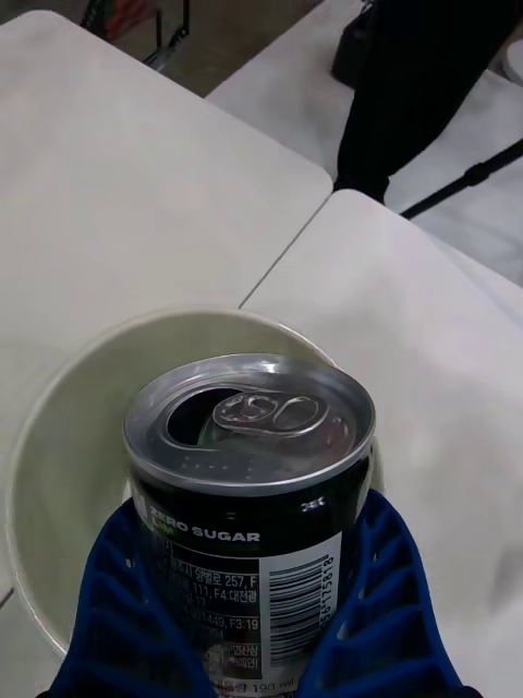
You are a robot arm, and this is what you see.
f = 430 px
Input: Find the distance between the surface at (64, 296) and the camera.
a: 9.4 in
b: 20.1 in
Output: b: 20.1 in
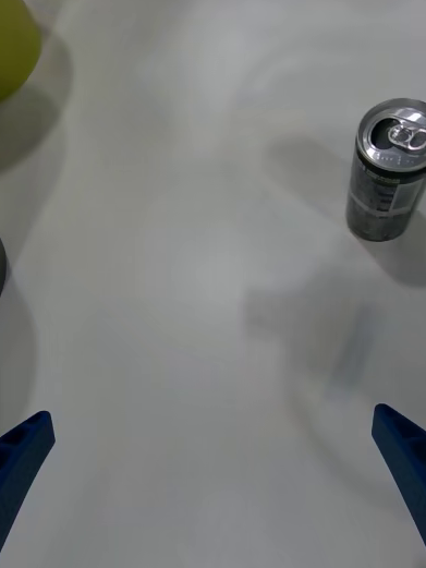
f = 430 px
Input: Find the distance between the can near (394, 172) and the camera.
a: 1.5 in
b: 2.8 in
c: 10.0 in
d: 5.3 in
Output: c: 10.0 in
